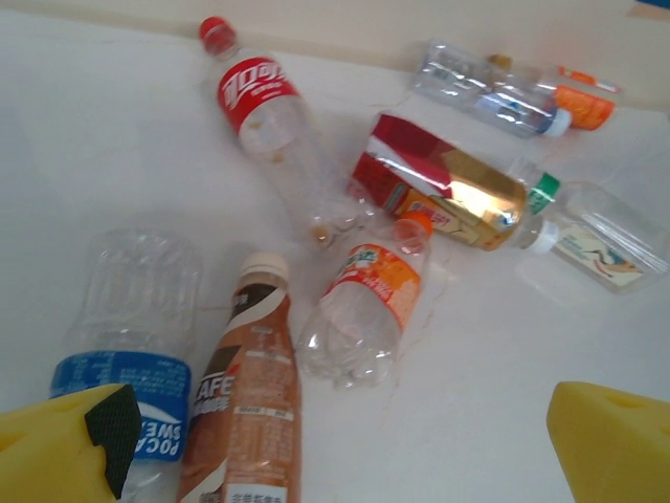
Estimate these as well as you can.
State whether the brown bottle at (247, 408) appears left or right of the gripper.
Left.
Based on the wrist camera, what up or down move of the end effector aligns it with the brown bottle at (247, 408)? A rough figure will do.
Down by 83 millimetres.
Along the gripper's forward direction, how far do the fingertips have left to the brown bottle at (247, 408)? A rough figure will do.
77 millimetres.
